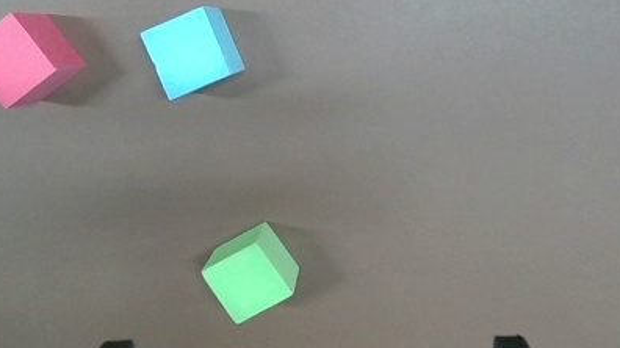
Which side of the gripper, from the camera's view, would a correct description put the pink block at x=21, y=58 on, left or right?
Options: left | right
left
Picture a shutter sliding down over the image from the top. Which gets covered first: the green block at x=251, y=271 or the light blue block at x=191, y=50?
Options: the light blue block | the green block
the light blue block
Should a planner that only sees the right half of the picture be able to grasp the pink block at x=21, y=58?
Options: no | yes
no
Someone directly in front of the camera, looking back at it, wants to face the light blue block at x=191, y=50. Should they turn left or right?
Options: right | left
right
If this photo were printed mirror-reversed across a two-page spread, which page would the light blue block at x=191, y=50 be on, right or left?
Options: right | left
right
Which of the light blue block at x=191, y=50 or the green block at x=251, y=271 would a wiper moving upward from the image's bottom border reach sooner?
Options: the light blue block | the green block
the green block
